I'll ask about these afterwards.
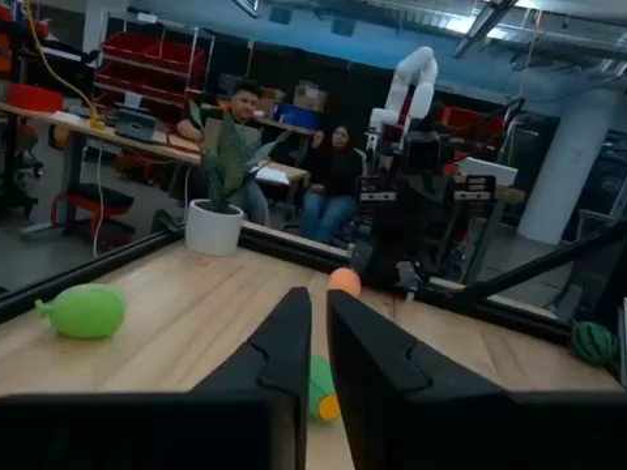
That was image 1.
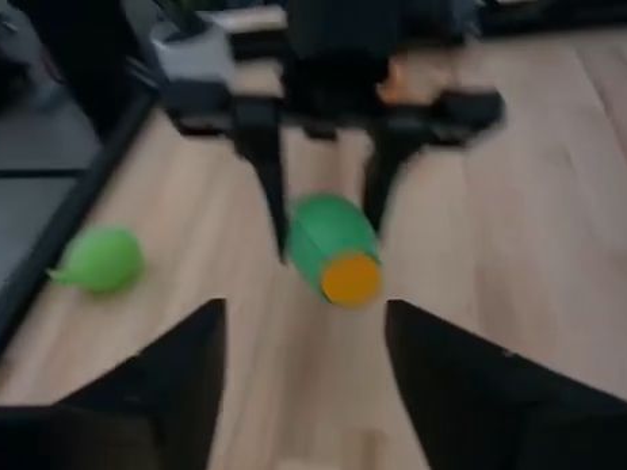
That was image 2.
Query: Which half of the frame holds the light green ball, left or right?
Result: left
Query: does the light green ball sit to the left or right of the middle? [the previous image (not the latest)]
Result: left
